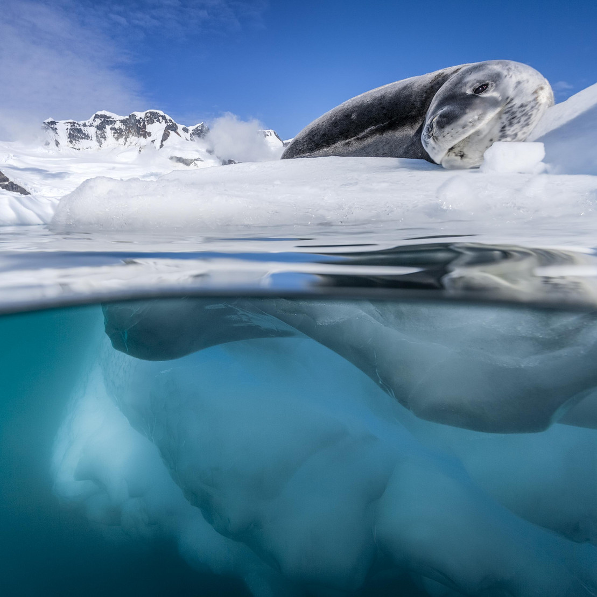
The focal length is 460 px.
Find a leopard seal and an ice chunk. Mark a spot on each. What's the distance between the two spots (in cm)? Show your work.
Leopard seal: pixel (432, 115), depth: about 192.6 cm
Ice chunk: pixel (514, 157), depth: about 167.0 cm
Difference across the image: about 33.8 cm
Depth difference = 192.6 - 167.0 = 25.6 cm
Distance = sqrt(difference across the image^2 + depth difference^2) = sqrt(33.8^2 + 25.6^2) = 42.4 cm
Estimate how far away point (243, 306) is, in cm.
97.4
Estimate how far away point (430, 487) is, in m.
0.852
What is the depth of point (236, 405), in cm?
93.8
